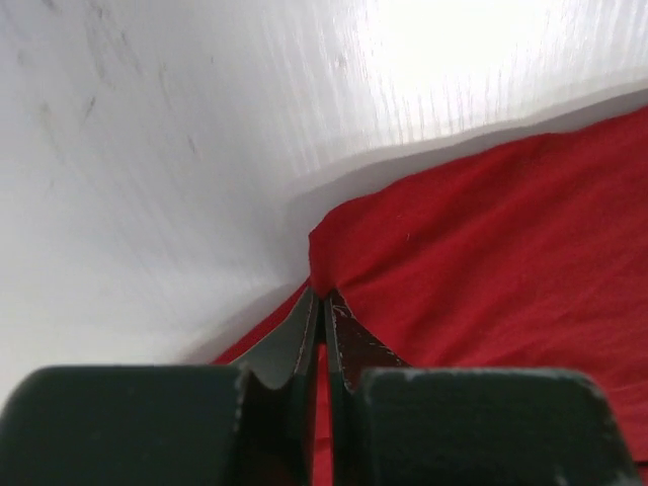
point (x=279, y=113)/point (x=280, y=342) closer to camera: Point (x=280, y=342).
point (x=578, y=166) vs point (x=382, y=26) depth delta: 0.9 inches.
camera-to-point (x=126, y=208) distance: 5.2 inches.
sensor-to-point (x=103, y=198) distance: 5.1 inches.
